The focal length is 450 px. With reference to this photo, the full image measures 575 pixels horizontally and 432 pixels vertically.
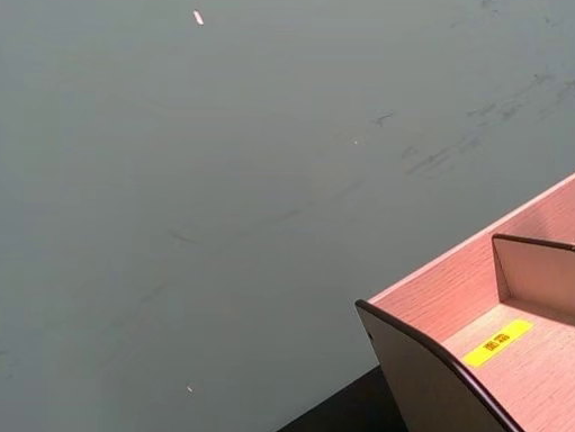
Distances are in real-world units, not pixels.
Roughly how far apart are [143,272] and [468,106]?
33.7cm

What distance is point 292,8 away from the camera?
0.355m

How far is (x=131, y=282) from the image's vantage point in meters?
0.370

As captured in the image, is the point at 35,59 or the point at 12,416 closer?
the point at 35,59

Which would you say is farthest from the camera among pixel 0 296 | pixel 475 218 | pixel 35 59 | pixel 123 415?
pixel 475 218

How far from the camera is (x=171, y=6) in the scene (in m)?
0.331

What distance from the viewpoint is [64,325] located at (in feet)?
1.192

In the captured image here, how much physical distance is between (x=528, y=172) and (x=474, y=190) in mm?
71

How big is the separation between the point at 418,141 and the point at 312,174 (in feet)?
0.361

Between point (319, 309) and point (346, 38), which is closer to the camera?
point (346, 38)

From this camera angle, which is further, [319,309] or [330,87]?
[319,309]

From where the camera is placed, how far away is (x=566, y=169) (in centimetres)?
47.5

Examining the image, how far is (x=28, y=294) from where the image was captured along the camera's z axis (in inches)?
13.79

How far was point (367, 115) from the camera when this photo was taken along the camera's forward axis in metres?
0.395

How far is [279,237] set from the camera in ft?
1.306

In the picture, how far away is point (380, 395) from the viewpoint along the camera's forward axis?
0.390 metres

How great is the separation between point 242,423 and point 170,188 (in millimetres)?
237

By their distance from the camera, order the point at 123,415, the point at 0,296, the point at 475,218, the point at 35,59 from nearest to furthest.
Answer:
the point at 35,59 → the point at 0,296 → the point at 123,415 → the point at 475,218

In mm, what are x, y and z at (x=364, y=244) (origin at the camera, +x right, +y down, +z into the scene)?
(74, 28, 423)

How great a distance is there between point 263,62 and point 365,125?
105mm

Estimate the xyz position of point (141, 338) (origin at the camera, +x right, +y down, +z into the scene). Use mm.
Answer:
(-123, 103, 383)

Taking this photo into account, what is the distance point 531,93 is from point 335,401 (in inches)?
14.31

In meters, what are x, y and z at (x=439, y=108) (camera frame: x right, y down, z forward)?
(0.145, -0.102, 0.413)
